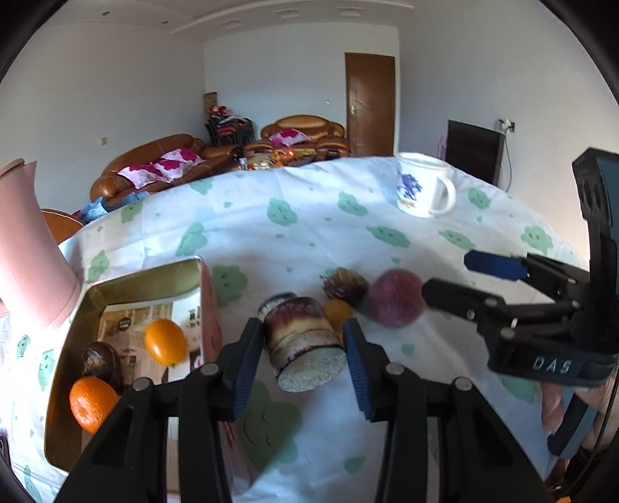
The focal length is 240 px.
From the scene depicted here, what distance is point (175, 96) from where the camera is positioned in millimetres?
2611

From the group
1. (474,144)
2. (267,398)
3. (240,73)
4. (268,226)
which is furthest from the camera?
(240,73)

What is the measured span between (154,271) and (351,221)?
0.909 feet

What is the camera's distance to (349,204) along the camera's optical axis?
1.318 ft

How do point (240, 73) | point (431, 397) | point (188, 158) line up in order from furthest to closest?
point (240, 73) > point (188, 158) > point (431, 397)

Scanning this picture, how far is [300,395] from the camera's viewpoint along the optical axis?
14.9 centimetres

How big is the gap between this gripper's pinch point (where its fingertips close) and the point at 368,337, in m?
0.08

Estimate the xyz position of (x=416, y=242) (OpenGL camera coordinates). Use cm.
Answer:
(15.6, 3.1, -29.9)

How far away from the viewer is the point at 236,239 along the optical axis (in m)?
0.32

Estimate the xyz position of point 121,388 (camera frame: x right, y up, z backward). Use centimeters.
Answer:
(-15.6, -10.6, -13.7)

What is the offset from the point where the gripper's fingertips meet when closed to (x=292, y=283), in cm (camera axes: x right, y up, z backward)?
(-1.0, 1.5, -11.4)

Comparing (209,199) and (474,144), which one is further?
(474,144)

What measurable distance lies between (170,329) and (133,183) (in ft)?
7.90

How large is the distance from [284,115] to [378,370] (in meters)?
4.42

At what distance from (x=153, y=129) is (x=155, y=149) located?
48.2 centimetres

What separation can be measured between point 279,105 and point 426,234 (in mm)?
4236

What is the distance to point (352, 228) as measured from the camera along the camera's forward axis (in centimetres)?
33.0

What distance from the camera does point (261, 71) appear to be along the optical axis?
121.85 inches

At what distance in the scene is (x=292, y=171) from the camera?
40.7cm

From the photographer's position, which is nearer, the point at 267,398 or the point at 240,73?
the point at 267,398

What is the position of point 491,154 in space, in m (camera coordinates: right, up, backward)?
(1.148, 0.667, -0.972)

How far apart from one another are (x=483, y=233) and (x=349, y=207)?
243 mm

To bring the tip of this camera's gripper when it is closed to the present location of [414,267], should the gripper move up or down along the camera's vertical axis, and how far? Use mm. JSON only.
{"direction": "up", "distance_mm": 32}

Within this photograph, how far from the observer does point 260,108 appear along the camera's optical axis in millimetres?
3519

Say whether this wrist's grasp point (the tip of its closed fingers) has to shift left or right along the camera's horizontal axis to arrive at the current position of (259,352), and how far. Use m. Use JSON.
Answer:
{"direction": "left", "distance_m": 0.021}

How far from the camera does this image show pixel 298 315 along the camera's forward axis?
11.1cm
